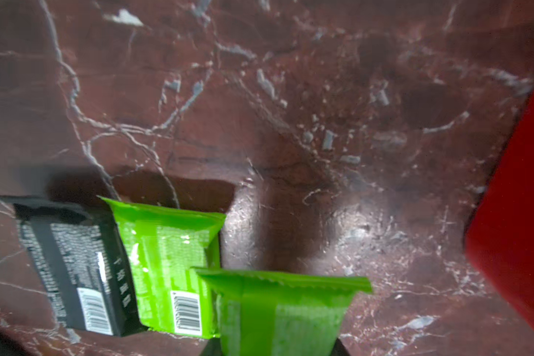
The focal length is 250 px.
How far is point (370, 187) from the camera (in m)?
0.106
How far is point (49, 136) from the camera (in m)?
0.112
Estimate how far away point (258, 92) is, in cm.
9.5
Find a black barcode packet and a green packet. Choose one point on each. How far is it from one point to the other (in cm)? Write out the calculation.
Black barcode packet: at (68, 235), depth ≈ 11.3 cm
Green packet: at (169, 238), depth ≈ 11.0 cm
Offset across the image ≈ 4.7 cm
Depth offset = 11.3 - 11.0 = 0.3 cm
Distance = √(offset across the image² + depth offset²) = √(4.7² + 0.3²) = 4.7 cm
